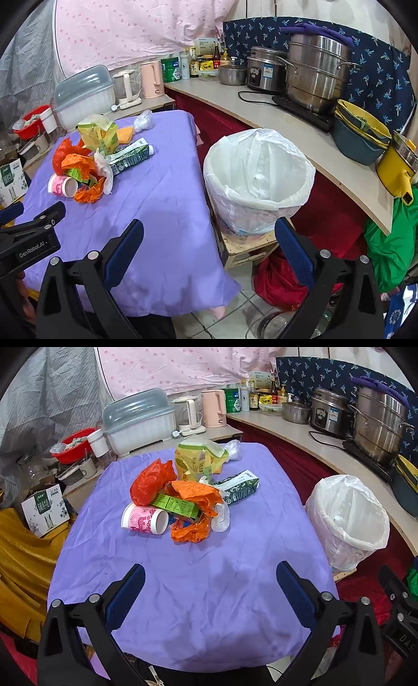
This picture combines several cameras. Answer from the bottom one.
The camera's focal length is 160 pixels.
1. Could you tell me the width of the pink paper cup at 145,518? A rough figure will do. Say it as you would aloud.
five centimetres
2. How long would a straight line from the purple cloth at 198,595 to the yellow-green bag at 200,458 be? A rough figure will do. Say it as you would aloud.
twenty-five centimetres
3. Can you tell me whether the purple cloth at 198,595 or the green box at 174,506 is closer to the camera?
the purple cloth
